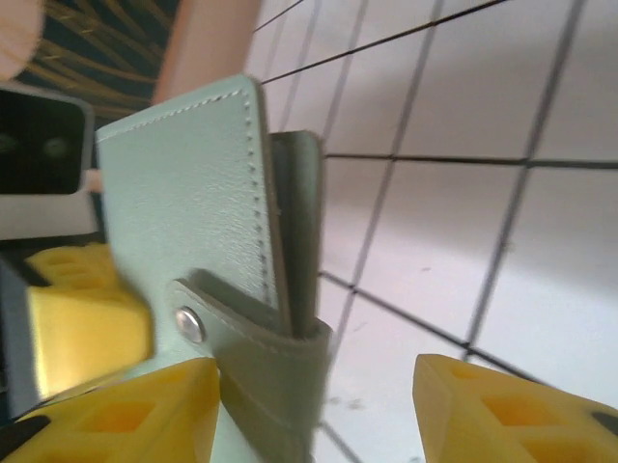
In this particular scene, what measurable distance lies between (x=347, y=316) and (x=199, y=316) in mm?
201

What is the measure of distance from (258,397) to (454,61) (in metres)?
0.25

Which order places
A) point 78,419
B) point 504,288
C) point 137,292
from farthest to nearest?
point 504,288 > point 137,292 > point 78,419

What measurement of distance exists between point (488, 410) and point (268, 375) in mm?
41

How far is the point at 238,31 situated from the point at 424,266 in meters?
0.58

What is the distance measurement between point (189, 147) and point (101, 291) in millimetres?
62

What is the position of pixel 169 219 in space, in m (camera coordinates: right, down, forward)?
(-0.036, -0.004, 0.098)

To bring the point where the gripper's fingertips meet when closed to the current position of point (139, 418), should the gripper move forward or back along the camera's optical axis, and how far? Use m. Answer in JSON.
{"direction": "back", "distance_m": 0.022}

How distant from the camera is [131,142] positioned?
0.10 m

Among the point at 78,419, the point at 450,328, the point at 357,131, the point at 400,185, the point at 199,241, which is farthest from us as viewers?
the point at 357,131

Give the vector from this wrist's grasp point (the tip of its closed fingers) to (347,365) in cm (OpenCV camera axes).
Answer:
(2.5, 5.7, 17.7)

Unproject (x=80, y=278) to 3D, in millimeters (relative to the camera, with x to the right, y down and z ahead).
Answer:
(-76, 14, 126)

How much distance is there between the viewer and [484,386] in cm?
7.2

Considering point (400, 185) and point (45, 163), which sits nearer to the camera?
point (45, 163)

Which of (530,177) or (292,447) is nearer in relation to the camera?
(292,447)

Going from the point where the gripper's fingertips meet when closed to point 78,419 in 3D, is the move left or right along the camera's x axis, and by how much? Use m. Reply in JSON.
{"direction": "left", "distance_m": 0.041}

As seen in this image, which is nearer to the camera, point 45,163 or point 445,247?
point 45,163

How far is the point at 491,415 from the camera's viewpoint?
63mm

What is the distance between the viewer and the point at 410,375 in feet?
0.73

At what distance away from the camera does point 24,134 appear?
0.15m

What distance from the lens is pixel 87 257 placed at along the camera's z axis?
144 mm

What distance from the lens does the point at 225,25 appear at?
2.079 feet

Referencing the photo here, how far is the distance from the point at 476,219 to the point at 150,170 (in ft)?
0.57

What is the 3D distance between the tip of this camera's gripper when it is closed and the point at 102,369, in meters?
0.07

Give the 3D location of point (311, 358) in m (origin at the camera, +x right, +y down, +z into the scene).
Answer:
(0.001, 0.025, 0.078)

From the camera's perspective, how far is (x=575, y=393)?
15.5cm

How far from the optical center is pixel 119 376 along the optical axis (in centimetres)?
11.4
